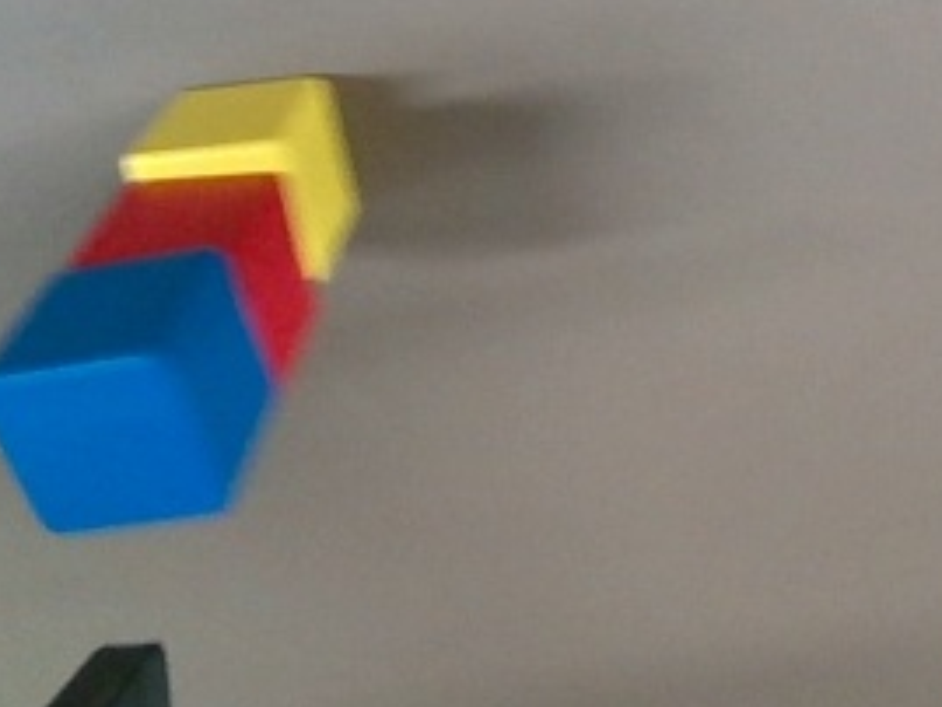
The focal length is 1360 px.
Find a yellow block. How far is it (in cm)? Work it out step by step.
Position in the image: (267, 124)
Endpoints: (173, 101), (358, 200)
Apparent span = √((358 - 173)² + (200 - 101)²) = 210 px
Physical span ≈ 6.6 cm
Depth = focal length · physical span / apparent span = 1360 · 6.6 / 210 = 42.7 cm
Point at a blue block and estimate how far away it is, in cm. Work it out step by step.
Position in the image: (127, 397)
Endpoints: (106, 268), (146, 524)
Apparent span = √((146 - 106)² + (524 - 268)²) = 259 px
Physical span ≈ 6.5 cm
Depth = focal length · physical span / apparent span = 1360 · 6.5 / 259 = 34.1 cm
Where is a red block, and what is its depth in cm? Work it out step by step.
Position in the image: (236, 215)
Endpoints: (122, 192), (316, 298)
Apparent span = √((316 - 122)² + (298 - 192)²) = 221 px
Physical span ≈ 6.2 cm
Depth = focal length · physical span / apparent span = 1360 · 6.2 / 221 = 38.2 cm
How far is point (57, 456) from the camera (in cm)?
32.0
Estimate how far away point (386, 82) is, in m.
0.437
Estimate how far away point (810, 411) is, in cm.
49.4
